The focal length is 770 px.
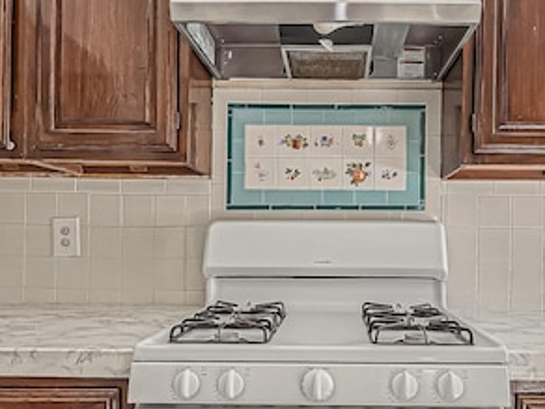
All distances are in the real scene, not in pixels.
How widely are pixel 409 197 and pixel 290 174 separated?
356 millimetres

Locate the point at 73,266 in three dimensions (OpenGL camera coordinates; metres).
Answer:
(-0.58, -0.18, -2.32)

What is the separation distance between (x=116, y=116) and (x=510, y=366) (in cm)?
110

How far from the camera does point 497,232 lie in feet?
7.30

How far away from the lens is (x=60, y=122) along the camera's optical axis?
1957mm

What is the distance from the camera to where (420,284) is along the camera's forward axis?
216cm

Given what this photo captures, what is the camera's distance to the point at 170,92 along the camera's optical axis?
1927mm

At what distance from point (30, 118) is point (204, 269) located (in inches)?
24.4

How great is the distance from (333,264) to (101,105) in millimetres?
753

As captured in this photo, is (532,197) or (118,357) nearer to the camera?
(118,357)

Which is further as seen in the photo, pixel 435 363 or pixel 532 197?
pixel 532 197

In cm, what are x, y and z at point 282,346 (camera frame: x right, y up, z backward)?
(2, -29, -161)

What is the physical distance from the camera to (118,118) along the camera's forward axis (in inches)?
76.6

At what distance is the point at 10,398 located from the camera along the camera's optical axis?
166cm

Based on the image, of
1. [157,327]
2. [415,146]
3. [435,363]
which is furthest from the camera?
[415,146]

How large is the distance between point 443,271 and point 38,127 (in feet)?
3.73

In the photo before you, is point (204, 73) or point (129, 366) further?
point (204, 73)

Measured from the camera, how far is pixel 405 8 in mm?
1693

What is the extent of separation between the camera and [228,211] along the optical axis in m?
2.29

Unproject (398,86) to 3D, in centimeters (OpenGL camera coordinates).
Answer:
(37, 35, -225)

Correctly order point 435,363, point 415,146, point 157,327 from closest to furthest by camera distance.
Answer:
point 435,363
point 157,327
point 415,146

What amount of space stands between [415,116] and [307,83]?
13.1 inches

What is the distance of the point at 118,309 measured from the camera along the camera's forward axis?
2247mm
